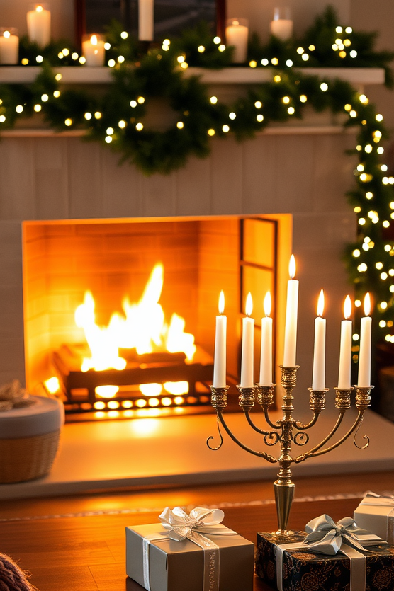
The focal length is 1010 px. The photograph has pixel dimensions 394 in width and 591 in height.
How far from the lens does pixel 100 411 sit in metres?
4.49

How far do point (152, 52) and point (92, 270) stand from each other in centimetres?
119

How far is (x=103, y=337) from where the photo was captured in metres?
4.72

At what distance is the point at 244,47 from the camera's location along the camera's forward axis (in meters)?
4.22

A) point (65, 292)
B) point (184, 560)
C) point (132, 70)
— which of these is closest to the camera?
point (184, 560)

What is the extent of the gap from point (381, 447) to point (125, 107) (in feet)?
5.52

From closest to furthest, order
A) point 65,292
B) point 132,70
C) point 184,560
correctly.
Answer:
1. point 184,560
2. point 132,70
3. point 65,292

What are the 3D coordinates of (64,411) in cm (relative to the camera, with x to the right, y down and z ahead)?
(-59, 52, 447)

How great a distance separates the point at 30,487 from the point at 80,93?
1.53m

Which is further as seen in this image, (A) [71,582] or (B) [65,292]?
(B) [65,292]

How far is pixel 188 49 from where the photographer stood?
13.5 ft

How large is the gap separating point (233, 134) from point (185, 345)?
1.10 metres

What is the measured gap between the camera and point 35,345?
4.65 meters

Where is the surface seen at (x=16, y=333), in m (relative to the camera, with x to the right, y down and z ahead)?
(-0.74, 0.16, 4.13)

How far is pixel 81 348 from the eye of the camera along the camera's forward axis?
4.70 m

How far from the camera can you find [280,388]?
179 inches

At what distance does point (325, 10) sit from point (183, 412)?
183cm

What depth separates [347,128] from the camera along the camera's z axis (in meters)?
4.39

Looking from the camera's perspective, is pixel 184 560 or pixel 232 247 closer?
pixel 184 560

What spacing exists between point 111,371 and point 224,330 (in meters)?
2.69

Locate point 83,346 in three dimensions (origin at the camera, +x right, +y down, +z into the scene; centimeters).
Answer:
(-54, 24, 474)

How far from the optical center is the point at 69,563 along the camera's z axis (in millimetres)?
1952

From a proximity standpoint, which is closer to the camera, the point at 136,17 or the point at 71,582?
the point at 71,582
